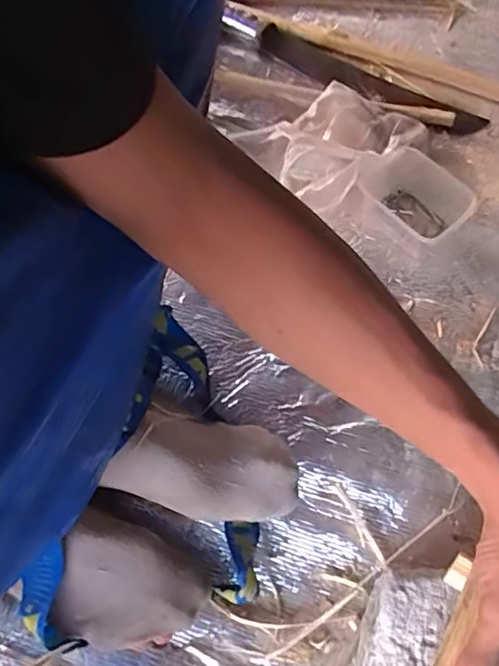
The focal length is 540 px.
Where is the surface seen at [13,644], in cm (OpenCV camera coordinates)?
(-18.3, 24.3, 41.6)

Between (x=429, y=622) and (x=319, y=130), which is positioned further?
(x=319, y=130)

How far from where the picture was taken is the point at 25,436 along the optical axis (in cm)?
25.0

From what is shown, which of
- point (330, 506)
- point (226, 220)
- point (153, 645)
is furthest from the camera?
point (330, 506)

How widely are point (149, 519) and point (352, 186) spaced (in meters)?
0.366

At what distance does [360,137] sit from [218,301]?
0.363 m

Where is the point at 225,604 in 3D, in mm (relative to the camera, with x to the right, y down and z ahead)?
(-19, 217, 415)

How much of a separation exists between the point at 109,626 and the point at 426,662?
0.230 meters

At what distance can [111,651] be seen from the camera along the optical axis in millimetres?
406

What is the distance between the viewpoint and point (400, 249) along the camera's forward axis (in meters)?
0.551

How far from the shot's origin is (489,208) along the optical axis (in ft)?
1.856

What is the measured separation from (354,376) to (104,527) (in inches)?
9.75

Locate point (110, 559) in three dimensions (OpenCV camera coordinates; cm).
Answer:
(-10.5, 17.2, 40.4)

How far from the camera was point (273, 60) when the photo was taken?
0.667m

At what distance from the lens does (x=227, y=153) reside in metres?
0.270

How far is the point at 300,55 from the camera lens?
656mm

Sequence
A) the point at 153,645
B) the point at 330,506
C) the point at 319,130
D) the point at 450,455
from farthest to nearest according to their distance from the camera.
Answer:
the point at 319,130 > the point at 330,506 > the point at 153,645 > the point at 450,455

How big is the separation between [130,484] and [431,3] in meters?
0.667

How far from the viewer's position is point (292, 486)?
406 mm

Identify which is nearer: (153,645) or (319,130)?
(153,645)

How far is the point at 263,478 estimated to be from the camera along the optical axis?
15.93 inches

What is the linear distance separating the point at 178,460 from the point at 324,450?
0.128 meters

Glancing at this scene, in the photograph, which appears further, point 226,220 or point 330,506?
point 330,506
